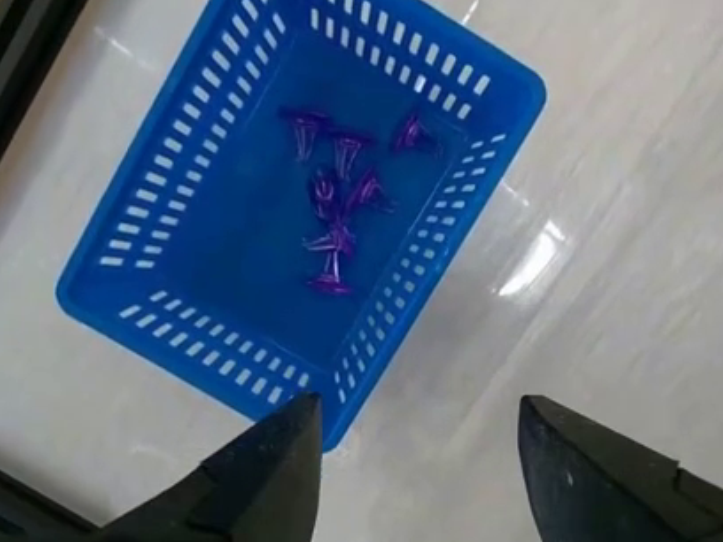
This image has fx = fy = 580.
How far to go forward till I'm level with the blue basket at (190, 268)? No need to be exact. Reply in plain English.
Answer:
Moving straight along its axis, the tool tip reaches the level of the blue basket at (190, 268) after 6 inches.
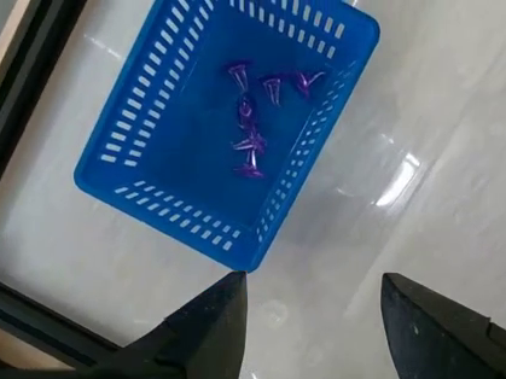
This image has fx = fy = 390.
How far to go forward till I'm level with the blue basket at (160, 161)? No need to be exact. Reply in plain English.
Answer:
Moving straight along its axis, the tool tip reaches the level of the blue basket at (160, 161) after 6 inches.
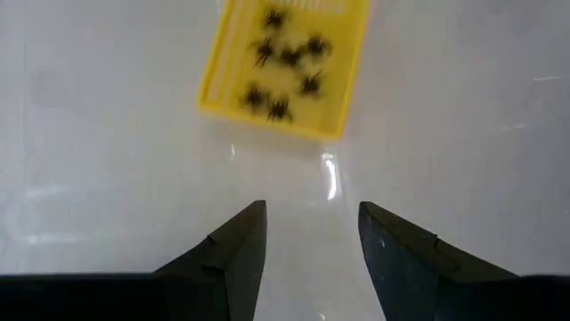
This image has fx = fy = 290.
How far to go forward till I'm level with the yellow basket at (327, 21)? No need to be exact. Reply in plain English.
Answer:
Moving straight along its axis, the tool tip reaches the level of the yellow basket at (327, 21) after 9 inches.
